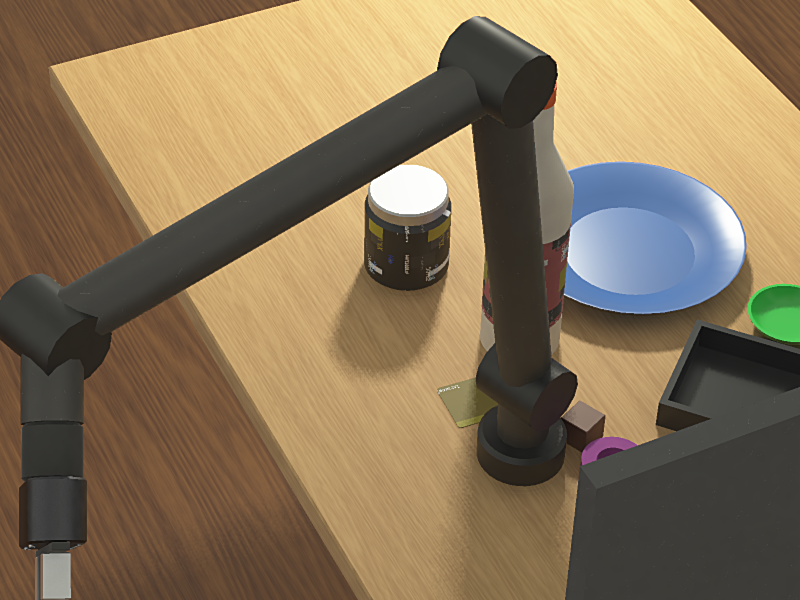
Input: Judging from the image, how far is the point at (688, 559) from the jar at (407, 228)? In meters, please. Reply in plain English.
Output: Straight-line distance, the point at (688, 559) to the jar at (407, 228): 0.72 m.
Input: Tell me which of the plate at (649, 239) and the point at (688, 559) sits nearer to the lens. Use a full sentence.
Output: Between the plate at (649, 239) and the point at (688, 559), the one more in the foreground is the point at (688, 559).
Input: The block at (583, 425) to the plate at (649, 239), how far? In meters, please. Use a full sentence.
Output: Measured in 3D, the distance from the block at (583, 425) to the plate at (649, 239) is 0.29 m.
